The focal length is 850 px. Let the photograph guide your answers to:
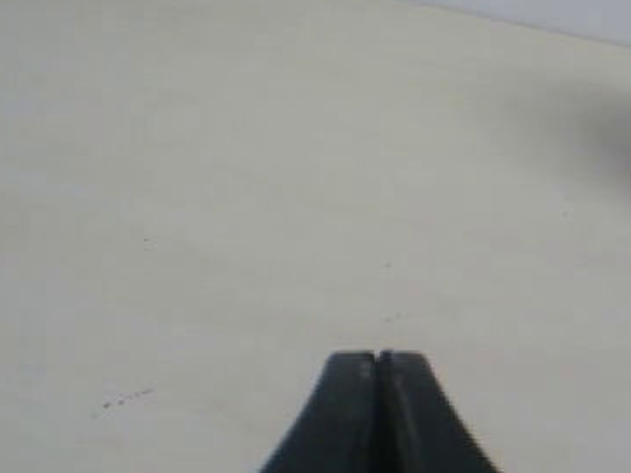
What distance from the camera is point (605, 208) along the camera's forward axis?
0.471 m

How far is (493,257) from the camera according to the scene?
42.4 centimetres

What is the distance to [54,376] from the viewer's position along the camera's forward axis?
0.336 metres

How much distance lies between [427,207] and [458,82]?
0.492ft

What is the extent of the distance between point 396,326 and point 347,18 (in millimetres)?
317

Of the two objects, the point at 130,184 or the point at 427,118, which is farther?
the point at 427,118

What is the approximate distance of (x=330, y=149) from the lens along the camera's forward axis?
1.580 feet

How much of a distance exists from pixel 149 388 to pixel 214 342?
3.4 cm

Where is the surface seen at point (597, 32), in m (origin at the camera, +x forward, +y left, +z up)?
(0.652, -0.222, 0.161)

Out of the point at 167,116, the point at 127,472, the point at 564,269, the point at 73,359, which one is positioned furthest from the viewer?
the point at 167,116

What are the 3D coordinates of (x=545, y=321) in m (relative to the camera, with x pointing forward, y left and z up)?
(0.393, -0.107, -0.039)

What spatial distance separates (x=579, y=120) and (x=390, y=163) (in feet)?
0.499

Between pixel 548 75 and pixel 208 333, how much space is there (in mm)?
349

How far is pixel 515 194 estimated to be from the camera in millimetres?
470

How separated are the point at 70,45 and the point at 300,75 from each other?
0.142 meters

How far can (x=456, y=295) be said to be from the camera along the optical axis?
399mm

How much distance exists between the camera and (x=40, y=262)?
0.383m

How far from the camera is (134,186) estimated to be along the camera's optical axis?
0.432m

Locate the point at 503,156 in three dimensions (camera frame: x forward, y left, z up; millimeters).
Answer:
(499, -112, 47)

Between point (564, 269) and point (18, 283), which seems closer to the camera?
point (18, 283)

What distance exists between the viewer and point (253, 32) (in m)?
0.584

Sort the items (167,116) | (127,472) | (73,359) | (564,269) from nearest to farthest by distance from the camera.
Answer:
(127,472)
(73,359)
(564,269)
(167,116)

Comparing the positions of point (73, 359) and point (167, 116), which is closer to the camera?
point (73, 359)
